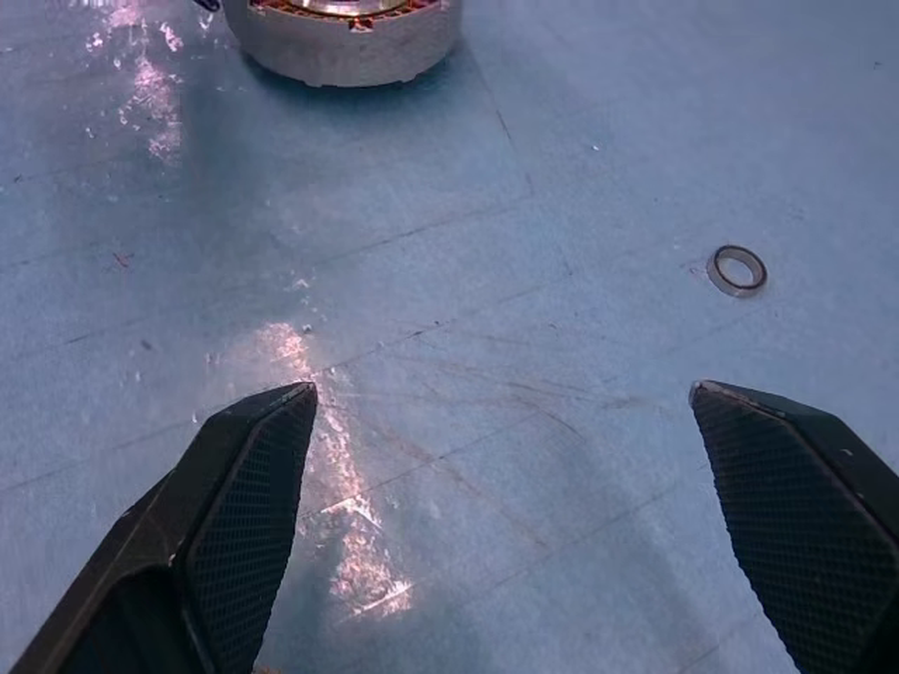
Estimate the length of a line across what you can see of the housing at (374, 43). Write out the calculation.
True span: about 8.4 cm
Endpoints: (240, 43), (454, 43)
Span in the image = 454 - 240 = 214 px
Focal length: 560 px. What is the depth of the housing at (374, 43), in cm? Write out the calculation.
Depth = focal length * true span / span in the image = 560 * 8.4 / 214 = 22.0 cm
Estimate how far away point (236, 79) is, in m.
0.221
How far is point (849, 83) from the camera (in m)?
0.274
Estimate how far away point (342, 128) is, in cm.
21.5
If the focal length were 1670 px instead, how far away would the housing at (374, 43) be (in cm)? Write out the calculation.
Depth = focal length * true span / span in the image = 1670 * 8.4 / 214 = 65.6 cm
